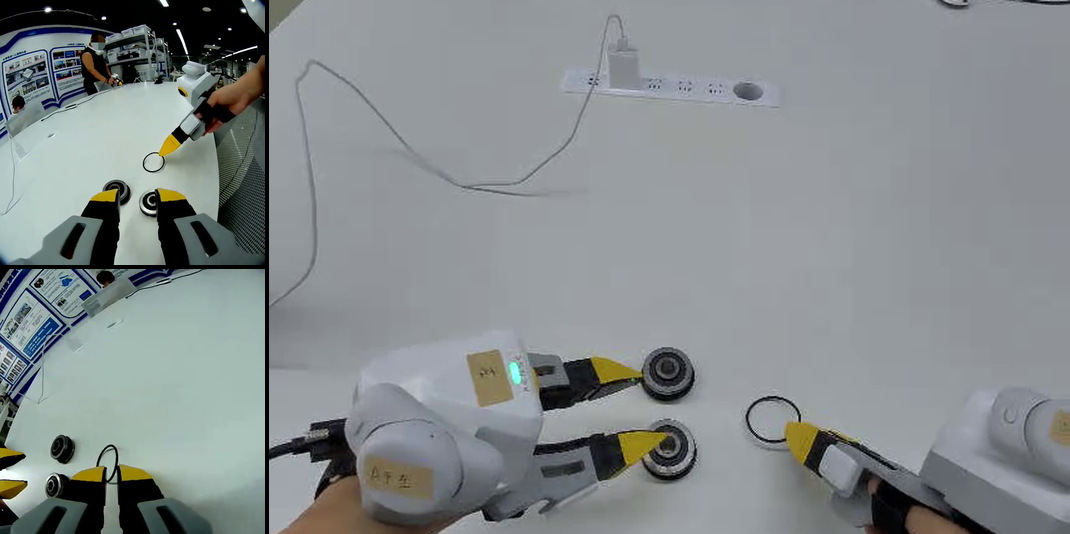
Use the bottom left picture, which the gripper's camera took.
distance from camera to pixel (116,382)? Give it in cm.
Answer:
22.7 centimetres
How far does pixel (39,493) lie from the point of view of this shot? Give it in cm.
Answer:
16.1 centimetres
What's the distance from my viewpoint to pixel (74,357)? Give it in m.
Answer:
0.462 metres
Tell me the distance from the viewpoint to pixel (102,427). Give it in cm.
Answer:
18.4 centimetres
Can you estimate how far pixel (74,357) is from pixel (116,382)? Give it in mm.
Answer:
328 millimetres
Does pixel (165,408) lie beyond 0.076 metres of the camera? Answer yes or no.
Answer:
yes
